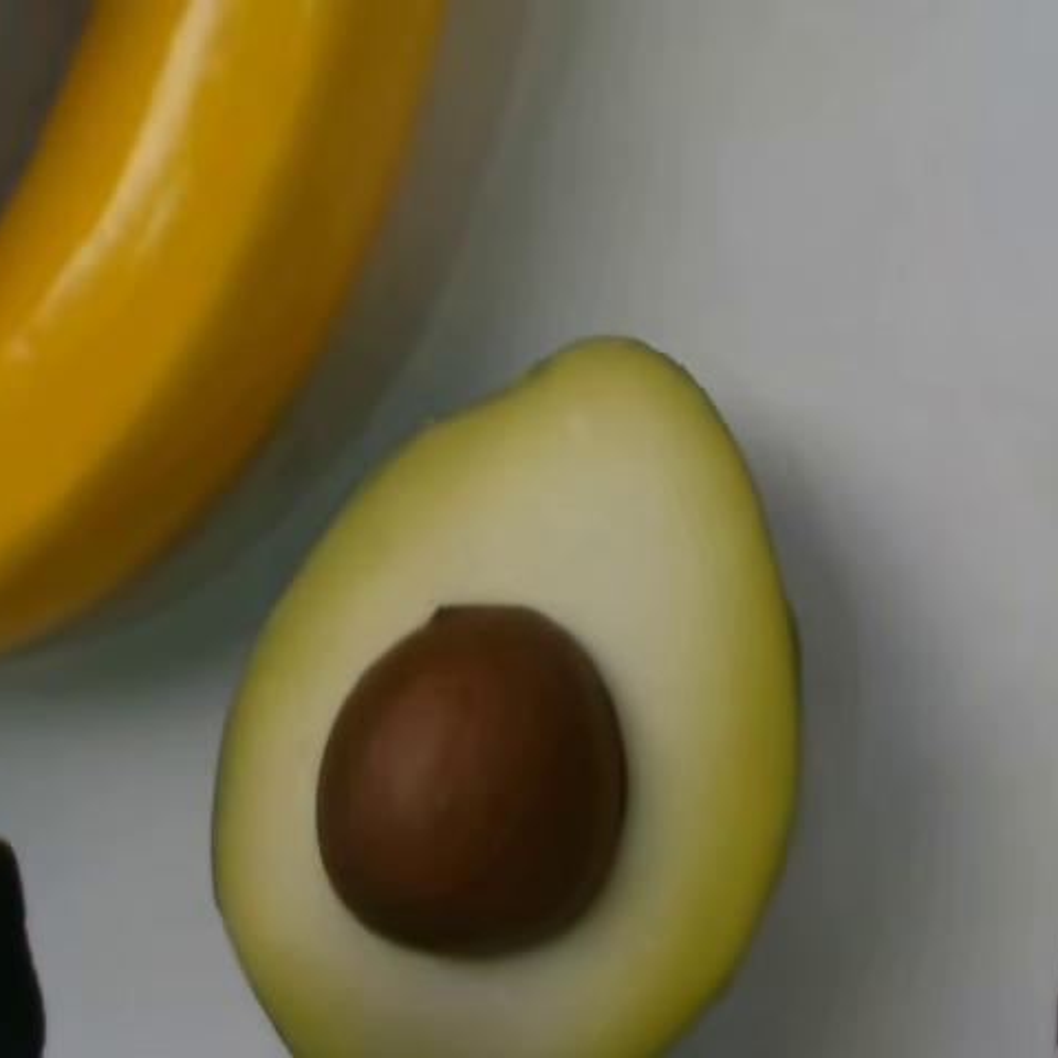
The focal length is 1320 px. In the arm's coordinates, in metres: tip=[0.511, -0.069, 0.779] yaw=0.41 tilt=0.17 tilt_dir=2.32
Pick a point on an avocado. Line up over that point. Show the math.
Avocado: pixel (514, 741)
Going straight down, the gripper lands at: (553, 839)
Gap right in the image ~ -0.004 m
Gap up in the image ~ 0.008 m
Image right, in the arm's axes = (cos(yaw), sin(yaw)) = (cos(0.41), sin(0.41)) = (0.917, 0.399)
Image up, in the arm's axes = (-sin(yaw), cos(yaw)) = (-0.399, 0.917)
Move = gap right * image right + gap up * image up = -0.004 * (0.917, 0.399) + 0.008 * (-0.399, 0.917) = (-0.007, 0.006) m
Goal = tip + move = (0.511, -0.069) + (-0.007, 0.006) = (0.504, -0.063) m
Length of the move = sqrt((-0.007)**2 + 0.006**2) = 0.009 m
Lined up before the move (within 0.02 m)? 0.009 < 0.02, so yes
